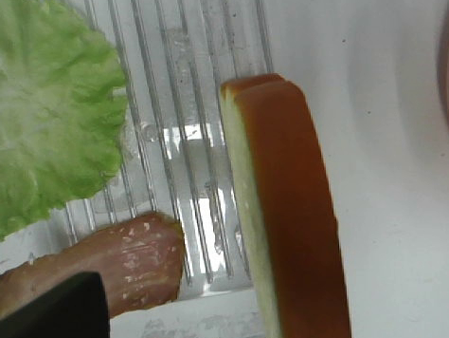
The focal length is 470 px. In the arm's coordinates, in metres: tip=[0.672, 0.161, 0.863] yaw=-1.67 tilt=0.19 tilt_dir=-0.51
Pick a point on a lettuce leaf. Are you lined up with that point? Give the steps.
Lettuce leaf: at (59, 105)
Spot straight below the gripper: (293, 302)
Offset right in the picture: about -0.102 m
Offset up in the picture: about 0.043 m
Picture right, in the arm's axes = (cos(yaw), sin(yaw)) = (cos(-1.67), sin(-1.67)) = (-0.099, -0.995)
Picture up, in the arm's axes = (-sin(yaw), cos(yaw)) = (0.995, -0.099)
Move = offset right * picture right + offset up * picture up = -0.102 * (-0.099, -0.995) + 0.043 * (0.995, -0.099) = (0.053, 0.097) m
Target = tip + move = (0.672, 0.161) + (0.053, 0.097) = (0.725, 0.258) m
Distance to move = sqrt(0.053^2 + 0.097^2) = 0.111 m
Lined up (within 0.02 m)? 0.111 >= 0.02, so no
